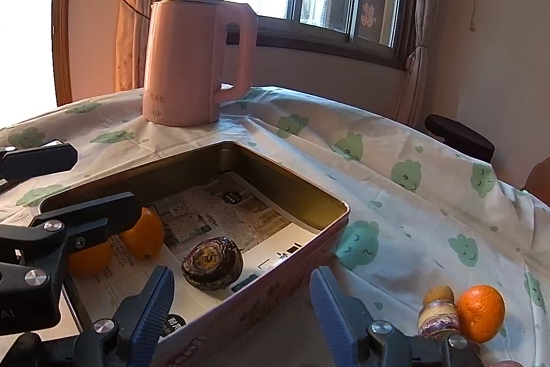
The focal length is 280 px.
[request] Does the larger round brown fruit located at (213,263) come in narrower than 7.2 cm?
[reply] Yes
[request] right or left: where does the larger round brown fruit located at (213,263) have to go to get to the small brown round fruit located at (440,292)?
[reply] Right
